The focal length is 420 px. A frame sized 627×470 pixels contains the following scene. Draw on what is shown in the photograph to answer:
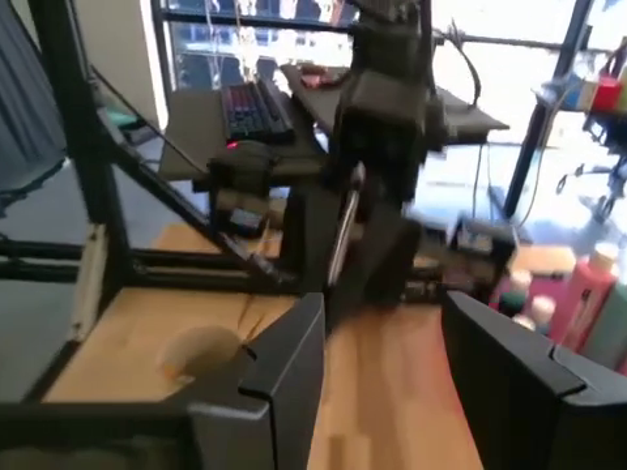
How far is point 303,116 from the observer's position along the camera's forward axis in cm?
107.6

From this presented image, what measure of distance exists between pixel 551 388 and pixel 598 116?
2.295 meters

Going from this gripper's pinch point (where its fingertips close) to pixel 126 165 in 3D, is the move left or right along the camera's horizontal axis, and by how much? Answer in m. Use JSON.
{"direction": "left", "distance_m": 0.250}

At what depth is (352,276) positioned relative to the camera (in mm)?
210

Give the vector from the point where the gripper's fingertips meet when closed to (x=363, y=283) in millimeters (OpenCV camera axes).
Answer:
(5, 6, 102)

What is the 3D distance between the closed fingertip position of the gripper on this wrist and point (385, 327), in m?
0.501

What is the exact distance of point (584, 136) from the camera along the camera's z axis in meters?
3.050

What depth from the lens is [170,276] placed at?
64.7 cm

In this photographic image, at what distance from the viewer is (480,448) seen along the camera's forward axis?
0.081m

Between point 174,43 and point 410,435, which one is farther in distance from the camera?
point 174,43

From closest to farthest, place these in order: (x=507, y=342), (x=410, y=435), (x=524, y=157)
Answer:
(x=507, y=342) < (x=410, y=435) < (x=524, y=157)

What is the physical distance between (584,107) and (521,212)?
0.898 meters

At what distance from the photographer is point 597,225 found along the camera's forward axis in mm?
2500

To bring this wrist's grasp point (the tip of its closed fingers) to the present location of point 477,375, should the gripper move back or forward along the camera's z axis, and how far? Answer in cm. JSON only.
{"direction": "back", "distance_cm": 2.7}

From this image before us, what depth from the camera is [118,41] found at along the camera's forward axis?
3005mm

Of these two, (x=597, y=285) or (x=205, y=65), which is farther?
(x=205, y=65)

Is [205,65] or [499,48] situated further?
[205,65]

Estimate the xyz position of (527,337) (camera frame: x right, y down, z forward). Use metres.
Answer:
(0.039, 0.019, 0.074)

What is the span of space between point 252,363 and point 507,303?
541 mm

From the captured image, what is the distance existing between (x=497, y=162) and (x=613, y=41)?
1194 millimetres

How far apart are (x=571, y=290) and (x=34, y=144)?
3.123 m

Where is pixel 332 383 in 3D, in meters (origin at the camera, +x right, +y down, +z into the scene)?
(0.024, 0.178, 0.509)

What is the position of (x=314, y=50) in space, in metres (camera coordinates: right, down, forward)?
(0.010, -1.438, 3.306)

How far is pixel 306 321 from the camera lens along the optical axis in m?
0.086

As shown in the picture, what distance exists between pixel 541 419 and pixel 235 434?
0.044 meters

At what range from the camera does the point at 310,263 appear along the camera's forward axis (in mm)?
214

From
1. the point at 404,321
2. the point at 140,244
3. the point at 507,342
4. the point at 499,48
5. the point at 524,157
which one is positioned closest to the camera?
the point at 507,342
